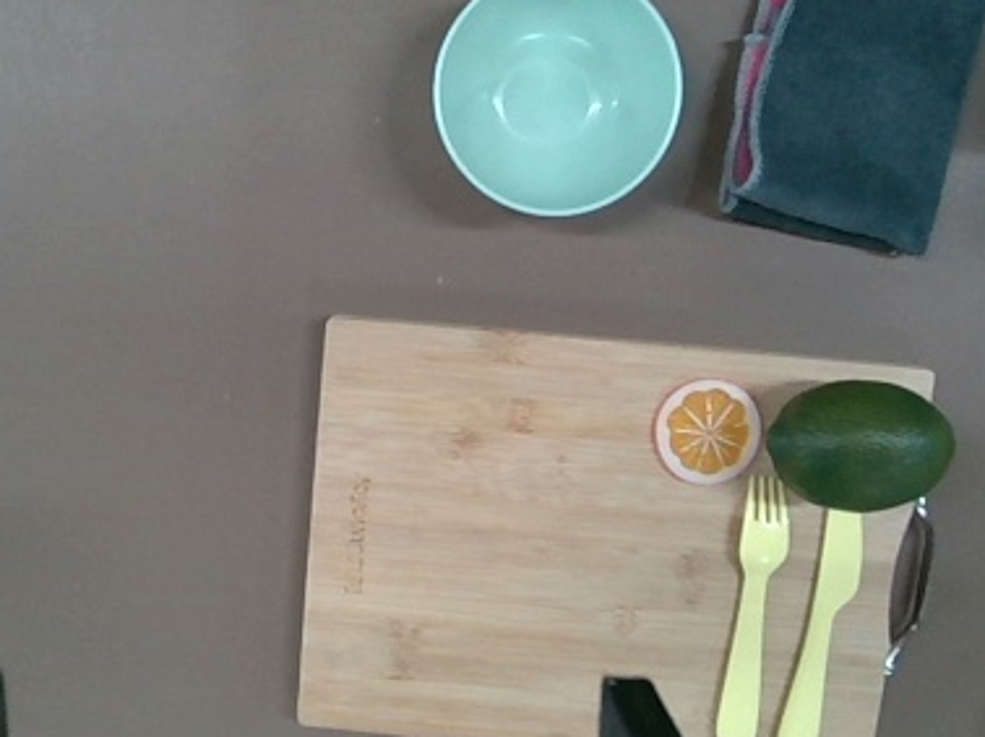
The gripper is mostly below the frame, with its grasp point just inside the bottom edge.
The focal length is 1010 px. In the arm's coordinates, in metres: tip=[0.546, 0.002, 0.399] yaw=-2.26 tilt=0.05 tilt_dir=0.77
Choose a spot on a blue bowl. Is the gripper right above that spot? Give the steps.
Blue bowl: at (556, 89)
Where the gripper would land: (387, 365)
Offset right in the picture ≈ 0.091 m
Offset up in the picture ≈ 0.145 m
Picture right, in the arm's axes = (cos(yaw), sin(yaw)) = (cos(-2.26), sin(-2.26)) = (-0.636, -0.772)
Picture up, in the arm's axes = (-sin(yaw), cos(yaw)) = (0.772, -0.636)
Move = offset right · picture right + offset up · picture up = 0.091 · (-0.636, -0.772) + 0.145 · (0.772, -0.636) = (0.054, -0.162) m
Goal = tip + move = (0.546, 0.002) + (0.054, -0.162) = (0.600, -0.160) m
Length of the move = √(0.054² + (-0.162)²) = 0.171 m
Lined up (within 0.02 m)? 0.171 ≥ 0.02, so no
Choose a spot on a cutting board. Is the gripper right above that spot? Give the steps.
Cutting board: at (509, 550)
Where the gripper would land: (387, 365)
Offset right in the picture ≈ 0.066 m
Offset up in the picture ≈ -0.107 m
Picture right, in the arm's axes = (cos(yaw), sin(yaw)) = (cos(-2.26), sin(-2.26)) = (-0.636, -0.772)
Picture up, in the arm's axes = (-sin(yaw), cos(yaw)) = (0.772, -0.636)
Move = offset right · picture right + offset up · picture up = 0.066 · (-0.636, -0.772) + (-0.107) · (0.772, -0.636) = (-0.125, 0.017) m
Goal = tip + move = (0.546, 0.002) + (-0.125, 0.017) = (0.421, 0.019) m
Length of the move = √((-0.125)² + 0.017²) = 0.126 m
Lined up (within 0.02 m)? 0.126 ≥ 0.02, so no
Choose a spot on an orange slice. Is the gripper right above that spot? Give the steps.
Orange slice: at (704, 433)
Where the gripper would land: (387, 365)
Offset right in the picture ≈ 0.171 m
Offset up in the picture ≈ -0.039 m
Picture right, in the arm's axes = (cos(yaw), sin(yaw)) = (cos(-2.26), sin(-2.26)) = (-0.636, -0.772)
Picture up, in the arm's axes = (-sin(yaw), cos(yaw)) = (0.772, -0.636)
Move = offset right · picture right + offset up · picture up = 0.171 · (-0.636, -0.772) + (-0.039) · (0.772, -0.636) = (-0.139, -0.107) m
Goal = tip + move = (0.546, 0.002) + (-0.139, -0.107) = (0.407, -0.105) m
Length of the move = √((-0.139)² + (-0.107)²) = 0.175 m
Lined up (within 0.02 m)? 0.175 ≥ 0.02, so no
